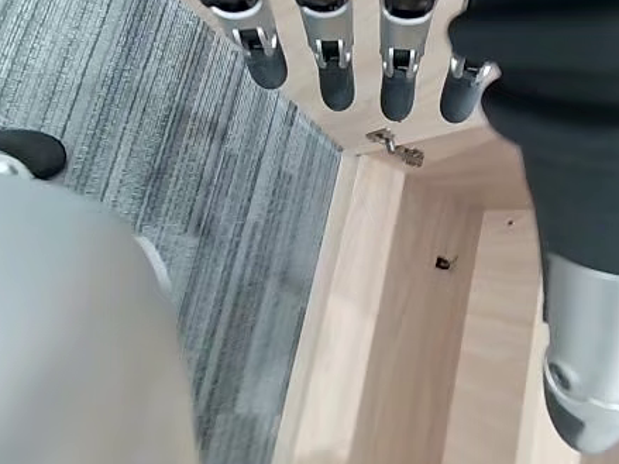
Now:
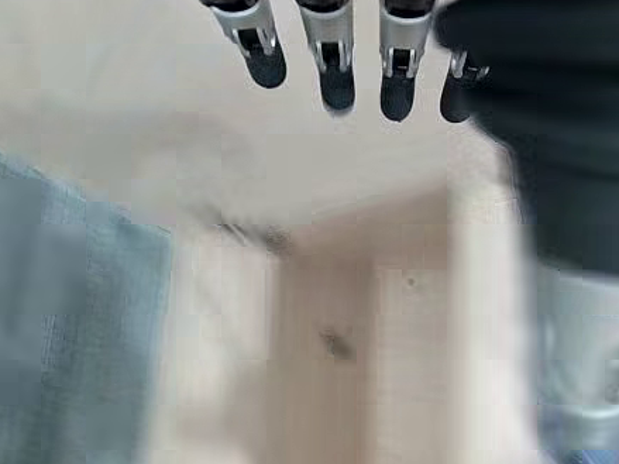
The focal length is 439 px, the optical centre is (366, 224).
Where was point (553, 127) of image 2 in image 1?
on the gripper
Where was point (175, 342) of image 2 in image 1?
[338, 225]
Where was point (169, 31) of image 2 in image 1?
hidden
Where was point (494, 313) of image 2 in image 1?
hidden
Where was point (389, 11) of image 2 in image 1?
on the gripper
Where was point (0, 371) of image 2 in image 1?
[236, 219]
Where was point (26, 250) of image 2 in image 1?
[257, 145]
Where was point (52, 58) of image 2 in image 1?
hidden
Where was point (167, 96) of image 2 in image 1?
hidden
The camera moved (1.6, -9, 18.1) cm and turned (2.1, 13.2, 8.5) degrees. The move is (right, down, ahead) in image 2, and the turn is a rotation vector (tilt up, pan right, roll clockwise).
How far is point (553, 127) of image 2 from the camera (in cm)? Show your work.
Match in image 1: it moves with the camera, so can't triangulate
Estimated depth ≈ 6.6 cm
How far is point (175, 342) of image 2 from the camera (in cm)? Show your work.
Match in image 1: (338, 225)
Lens distortion: small
With the camera's turn undone = (338, 225) rotated by (-2.1, -13.2, -8.5) degrees = (235, 254)
Shift in y = 254 − 342 = -88 px
Pixels from centre = 254 − 224 = 30 px
Depth = (focal length × move down − pixels from centre × move ahead) / shift = (439 × (-9) − 30 × 18.1) / (-88) = (-3951 − 543) / (-88) = -4494 / (-88) = 51.1 cm
